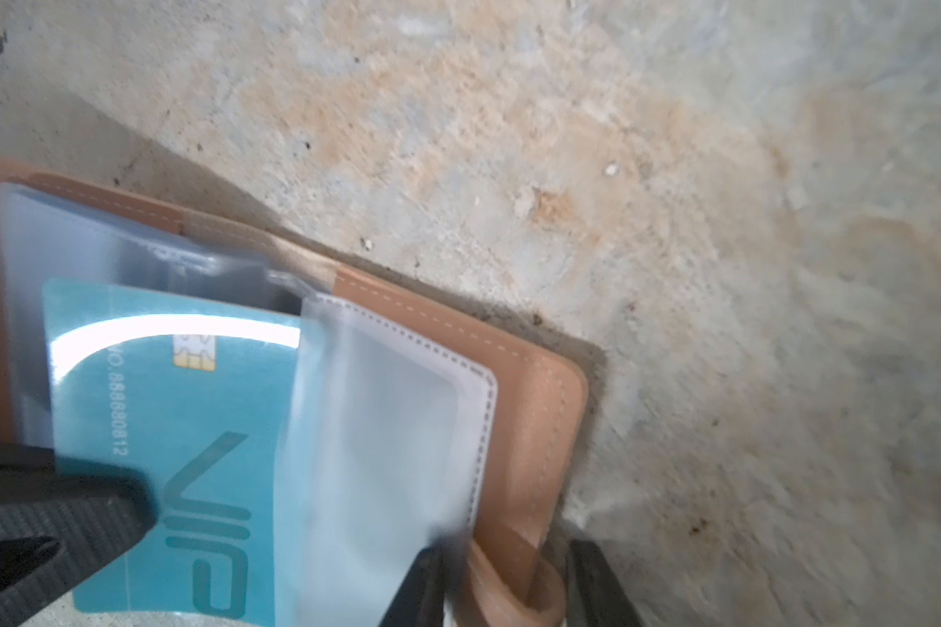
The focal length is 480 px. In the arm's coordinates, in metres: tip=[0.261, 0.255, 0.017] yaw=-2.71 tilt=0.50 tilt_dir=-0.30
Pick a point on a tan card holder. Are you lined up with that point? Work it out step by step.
Tan card holder: at (532, 429)
Going straight down, the gripper lands at: (511, 564)
Offset right in the picture ≈ 0.003 m
Offset up in the picture ≈ 0.026 m
Picture right, in the arm's axes = (cos(yaw), sin(yaw)) = (cos(-2.71), sin(-2.71)) = (-0.908, -0.418)
Picture up, in the arm's axes = (-sin(yaw), cos(yaw)) = (0.418, -0.908)
Move = offset right · picture right + offset up · picture up = 0.003 · (-0.908, -0.418) + 0.026 · (0.418, -0.908) = (0.008, -0.025) m
Target = tip + move = (0.261, 0.255) + (0.008, -0.025) = (0.269, 0.230) m
Distance to move = √(0.008² + (-0.025)²) = 0.026 m
Lined up (within 0.02 m)? 0.026 ≥ 0.02, so no
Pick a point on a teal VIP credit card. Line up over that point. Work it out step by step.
Teal VIP credit card: at (194, 459)
Going straight down, the gripper lands at: (511, 564)
Offset right in the picture ≈ -0.078 m
Offset up in the picture ≈ 0.010 m
Picture right, in the arm's axes = (cos(yaw), sin(yaw)) = (cos(-2.71), sin(-2.71)) = (-0.908, -0.418)
Picture up, in the arm's axes = (-sin(yaw), cos(yaw)) = (0.418, -0.908)
Move = offset right · picture right + offset up · picture up = -0.078 · (-0.908, -0.418) + 0.010 · (0.418, -0.908) = (0.075, 0.024) m
Target = tip + move = (0.261, 0.255) + (0.075, 0.024) = (0.336, 0.279) m
Distance to move = √(0.075² + 0.024²) = 0.079 m
Already lined up (within 0.02 m)? 0.079 ≥ 0.02, so no
